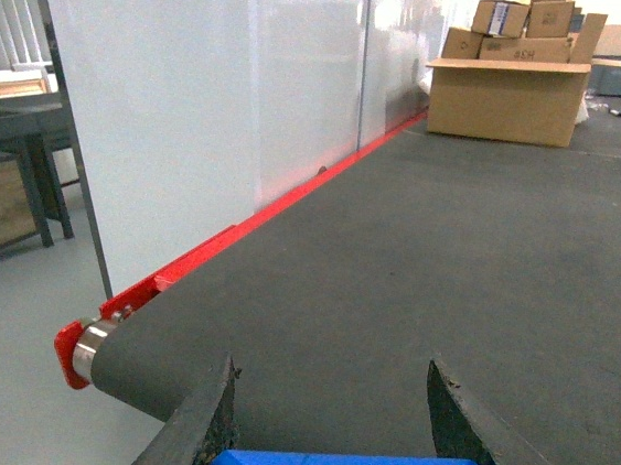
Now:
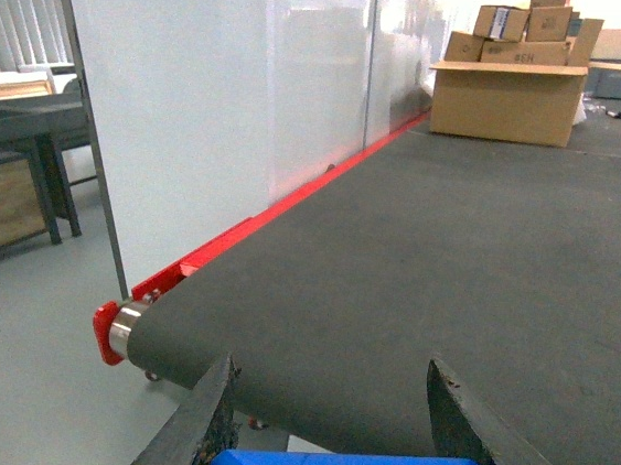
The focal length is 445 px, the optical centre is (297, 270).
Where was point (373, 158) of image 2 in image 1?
[367, 159]
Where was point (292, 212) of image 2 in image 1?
[279, 218]
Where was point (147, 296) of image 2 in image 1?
[116, 314]
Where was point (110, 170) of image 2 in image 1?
[93, 173]
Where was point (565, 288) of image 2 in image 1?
[567, 304]
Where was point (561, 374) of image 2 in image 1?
[564, 406]
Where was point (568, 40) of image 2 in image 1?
[570, 36]
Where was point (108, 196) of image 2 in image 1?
[91, 201]
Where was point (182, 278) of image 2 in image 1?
[156, 293]
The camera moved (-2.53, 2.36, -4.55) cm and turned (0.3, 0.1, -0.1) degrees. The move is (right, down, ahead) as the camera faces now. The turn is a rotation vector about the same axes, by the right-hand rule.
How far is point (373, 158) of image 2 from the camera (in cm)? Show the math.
Match in image 1: (367, 159)
Lens distortion: small
With the camera's turn undone = (367, 159) rotated by (-0.3, -0.1, 0.1) degrees = (366, 162)
Shift in x = 366 − 373 = -7 px, too small to triangulate
Depth by eye ≈ 127.3 cm
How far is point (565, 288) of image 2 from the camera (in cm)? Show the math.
Match in image 1: (567, 304)
Lens distortion: small
With the camera's turn undone = (567, 304) rotated by (-0.3, -0.1, 0.1) degrees = (566, 307)
Shift in y = 307 − 288 = 19 px
Pixels from centre = 307 − 270 = 37 px
Depth = (focal length × move down − pixels from centre × move ahead) / shift = (445 × 2.36 − 37 × (-4.55)) / 19 = (1050.2 − (-168.35)) / 19 = 1218.55 / 19 = 64.1 cm
